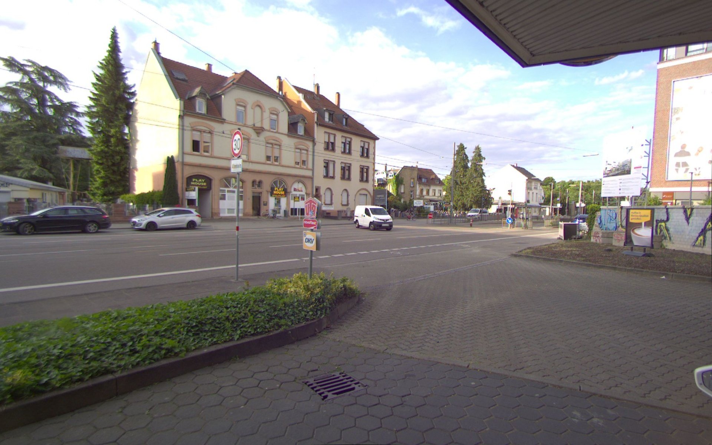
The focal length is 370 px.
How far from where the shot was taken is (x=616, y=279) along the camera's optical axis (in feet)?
27.9

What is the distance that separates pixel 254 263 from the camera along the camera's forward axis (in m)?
11.2

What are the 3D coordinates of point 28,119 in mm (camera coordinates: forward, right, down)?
(64207, -58123, -17825)

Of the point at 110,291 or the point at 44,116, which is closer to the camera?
the point at 110,291

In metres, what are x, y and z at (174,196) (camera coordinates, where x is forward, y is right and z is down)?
(31.98, -16.17, -2.41)

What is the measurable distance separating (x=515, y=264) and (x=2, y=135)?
79380mm

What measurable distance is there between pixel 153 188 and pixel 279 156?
1308 cm

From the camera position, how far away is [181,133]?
107ft

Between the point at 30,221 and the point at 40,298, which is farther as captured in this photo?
the point at 30,221

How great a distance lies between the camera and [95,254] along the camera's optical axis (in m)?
11.4

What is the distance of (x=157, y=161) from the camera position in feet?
115

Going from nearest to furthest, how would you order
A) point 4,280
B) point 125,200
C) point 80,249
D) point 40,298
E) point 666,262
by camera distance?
1. point 40,298
2. point 4,280
3. point 666,262
4. point 80,249
5. point 125,200

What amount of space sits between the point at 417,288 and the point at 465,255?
20.6ft

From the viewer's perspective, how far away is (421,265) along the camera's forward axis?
37.1ft

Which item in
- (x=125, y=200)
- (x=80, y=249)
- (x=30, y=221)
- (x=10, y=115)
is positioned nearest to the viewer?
(x=80, y=249)

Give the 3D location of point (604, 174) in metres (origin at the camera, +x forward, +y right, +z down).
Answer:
(18.89, 12.71, -2.53)

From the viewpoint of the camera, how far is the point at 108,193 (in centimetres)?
3943

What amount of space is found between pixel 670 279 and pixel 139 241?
17.4 m

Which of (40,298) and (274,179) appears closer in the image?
(40,298)

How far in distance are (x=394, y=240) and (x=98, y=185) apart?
3609cm

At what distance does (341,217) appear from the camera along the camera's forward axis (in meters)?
44.7

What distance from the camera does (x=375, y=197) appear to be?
53133 millimetres

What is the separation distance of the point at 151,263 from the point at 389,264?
6.94 meters
